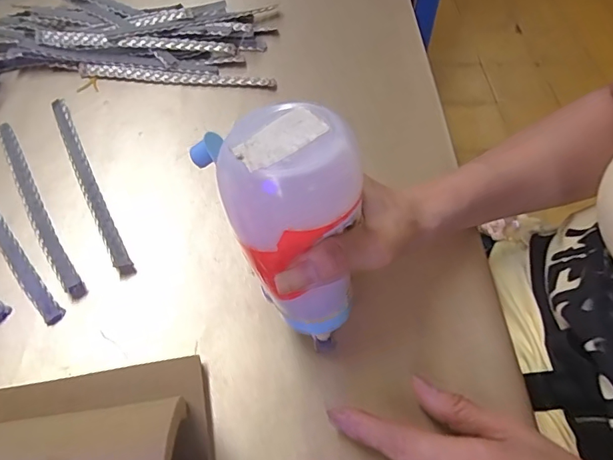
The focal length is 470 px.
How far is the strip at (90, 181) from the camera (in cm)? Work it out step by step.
Edge pixels: (54, 101), (128, 276)
Physical size ≈ 15.6 cm
Size in the image = √((128 − 54)² + (276 − 101)²) = 190 px
Distance = focal length × physical size ÷ size in the image = 470 × 15.6 ÷ 190 = 38.6 cm
